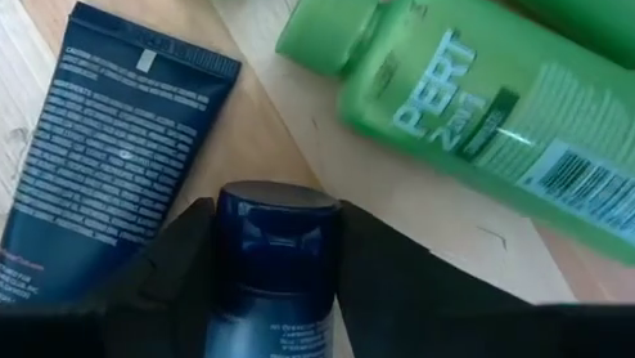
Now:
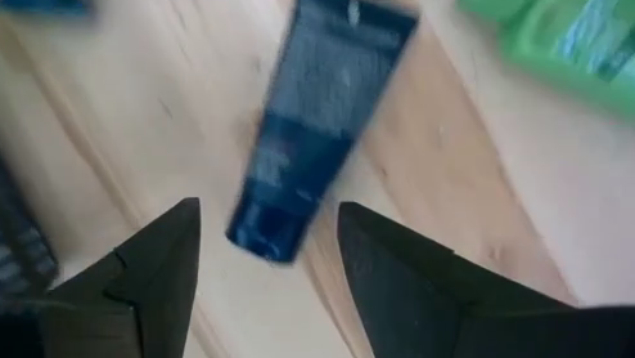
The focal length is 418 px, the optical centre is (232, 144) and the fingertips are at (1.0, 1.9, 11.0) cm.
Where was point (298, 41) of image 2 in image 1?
[58, 102]
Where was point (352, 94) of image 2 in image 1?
[138, 177]
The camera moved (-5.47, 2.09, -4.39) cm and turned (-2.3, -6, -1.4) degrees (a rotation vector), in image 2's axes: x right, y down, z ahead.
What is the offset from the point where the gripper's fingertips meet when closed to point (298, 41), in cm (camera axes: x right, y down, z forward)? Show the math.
Same point in image 1: (58, 102)
Lens distortion: small
Without the rotation = (58, 102) rotated by (2.3, 6, 1.4) degrees = (108, 83)
Disparity in x = 108 − 298 = -190 px
Pixels from centre = 108 − 232 = -124 px
Depth = (focal length × move right − pixels from centre × move ahead) ÷ disparity = (418 × (-5.47) − (-124) × (-4.39)) ÷ (-190) = (-2286.46 − 544.36) ÷ (-190) = -2830.82 ÷ (-190) = 14.9 cm
Right of the camera = (x − centre x) × depth ÷ focal length = (298 − 232) × 14.9 ÷ 418 = 2.4 cm
Down from the camera = (y − centre y) × depth ÷ focal length = (41 − 144) × 14.9 ÷ 418 = -3.7 cm
From the fingertips = (right, down, depth) − fingertips = (2.4, -3.7, 14.9) − (1.0, 1.9, 11.0) = (1.4, -5.6, 3.9) cm
If I closed now, would that point be between the fingertips? no
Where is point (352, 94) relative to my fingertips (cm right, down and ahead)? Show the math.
Same point in image 1: (138, 177)
Lens distortion: small
Without the rotation = (138, 177) rotated by (2.3, 6, 1.4) degrees = (183, 158)
Disparity in x = 183 − 352 = -169 px
Pixels from centre = 183 − 232 = -49 px
Depth = (focal length × move right − pixels from centre × move ahead) ÷ disparity = (418 × (-5.47) − (-49) × (-4.39)) ÷ (-169) = (-2286.46 − 215.11) ÷ (-169) = -2501.57 ÷ (-169) = 14.8 cm
Right of the camera = (x − centre x) × depth ÷ focal length = (352 − 232) × 14.8 ÷ 418 = 4.2 cm
Down from the camera = (y − centre y) × depth ÷ focal length = (94 − 144) × 14.8 ÷ 418 = -1.8 cm
From the fingertips = (right, down, depth) − fingertips = (4.2, -1.8, 14.8) − (1.0, 1.9, 11.0) = (3.2, -3.7, 3.8) cm
If I closed now, would that point be between the fingertips? no
